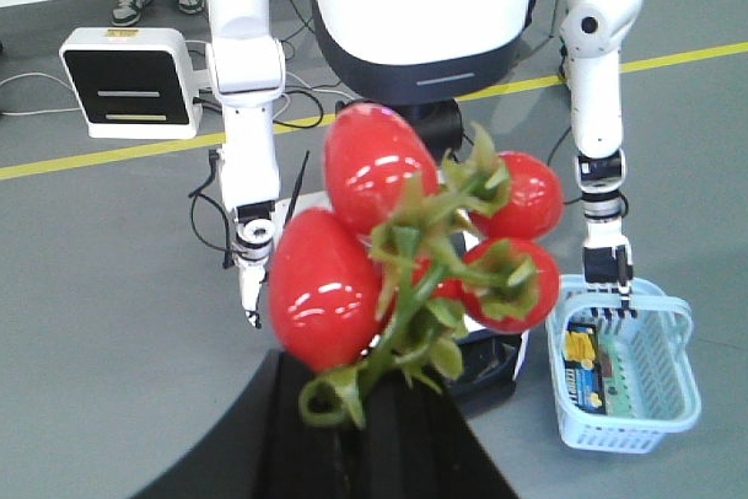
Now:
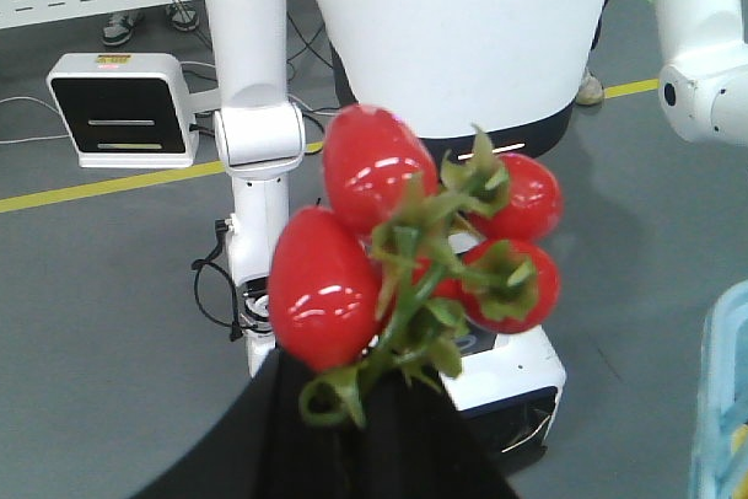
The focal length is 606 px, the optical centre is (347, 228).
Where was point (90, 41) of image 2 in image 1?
[100, 21]
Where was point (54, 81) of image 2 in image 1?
[66, 53]
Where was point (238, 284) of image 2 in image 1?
[229, 209]
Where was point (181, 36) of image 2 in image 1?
[188, 18]
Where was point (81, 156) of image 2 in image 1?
[91, 127]
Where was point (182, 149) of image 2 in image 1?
[186, 121]
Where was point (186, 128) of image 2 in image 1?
[189, 101]
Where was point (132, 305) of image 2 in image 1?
[136, 260]
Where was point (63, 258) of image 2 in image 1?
[72, 218]
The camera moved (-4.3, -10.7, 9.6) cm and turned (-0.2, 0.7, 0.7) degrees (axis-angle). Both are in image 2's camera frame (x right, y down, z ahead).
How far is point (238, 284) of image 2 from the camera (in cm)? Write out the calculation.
Match in image 1: (229, 209)
Lens distortion: small
Without the rotation = (229, 209) rotated by (0.2, -0.7, -0.7) degrees = (221, 208)
Disparity in y = 208 - 284 = -76 px
Pixels from centre = 208 - 228 = -20 px
Depth = (focal length * move down - pixels from centre * move ahead) / disparity = (606 * (-10.7) - (-20) * 9.6) / (-76) = (-6484.2 - (-192)) / (-76) = -6292.2 / (-76) = 82.8 cm
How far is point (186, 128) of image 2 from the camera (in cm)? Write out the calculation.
Match in image 1: (189, 101)
Lens distortion: small
Without the rotation = (189, 101) rotated by (0.2, -0.7, -0.7) degrees = (179, 100)
Disparity in y = 100 - 128 = -28 px
Pixels from centre = 100 - 228 = -128 px
Depth = (focal length * move down - pixels from centre * move ahead) / disparity = (606 * (-10.7) - (-128) * 9.6) / (-28) = (-6484.2 - (-1228.8)) / (-28) = -5255.4 / (-28) = 187.7 cm
